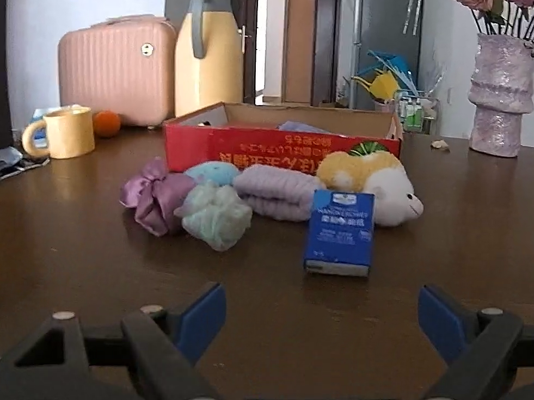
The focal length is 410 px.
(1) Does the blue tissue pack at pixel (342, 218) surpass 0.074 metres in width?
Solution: no
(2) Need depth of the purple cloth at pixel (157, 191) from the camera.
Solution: 0.374 metres
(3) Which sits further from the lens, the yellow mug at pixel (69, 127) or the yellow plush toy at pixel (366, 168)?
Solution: the yellow mug
